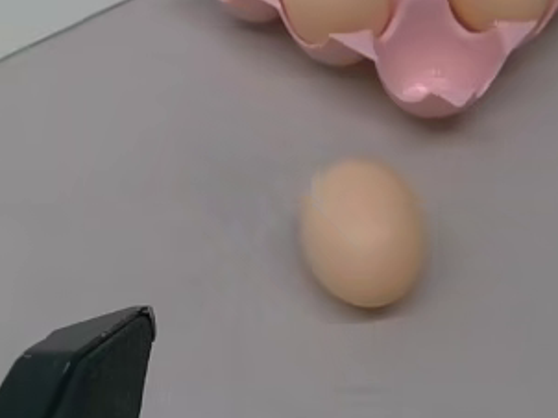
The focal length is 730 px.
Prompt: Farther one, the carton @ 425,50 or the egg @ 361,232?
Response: the carton

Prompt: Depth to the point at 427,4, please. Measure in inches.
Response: 11.4 inches

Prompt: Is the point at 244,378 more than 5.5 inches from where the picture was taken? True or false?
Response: true

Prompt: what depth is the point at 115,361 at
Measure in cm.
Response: 8.5 centimeters

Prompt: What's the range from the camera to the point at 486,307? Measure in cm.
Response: 22.9 centimeters

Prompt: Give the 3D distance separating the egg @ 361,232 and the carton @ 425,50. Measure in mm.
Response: 114 millimeters

